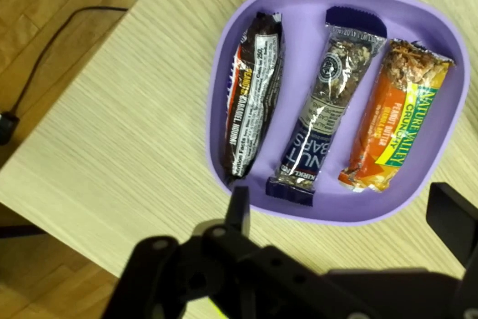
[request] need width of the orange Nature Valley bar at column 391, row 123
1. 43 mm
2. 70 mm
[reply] 1
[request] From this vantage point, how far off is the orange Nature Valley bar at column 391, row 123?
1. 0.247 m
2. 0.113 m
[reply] 1
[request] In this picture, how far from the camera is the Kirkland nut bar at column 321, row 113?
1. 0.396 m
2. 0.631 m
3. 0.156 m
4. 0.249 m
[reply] 4
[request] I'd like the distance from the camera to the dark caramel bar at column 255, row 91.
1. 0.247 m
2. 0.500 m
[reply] 1
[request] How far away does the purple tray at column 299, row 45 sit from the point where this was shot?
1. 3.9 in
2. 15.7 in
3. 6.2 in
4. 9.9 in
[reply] 4
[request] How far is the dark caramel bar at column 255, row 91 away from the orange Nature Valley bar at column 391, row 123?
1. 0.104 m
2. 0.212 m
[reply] 1
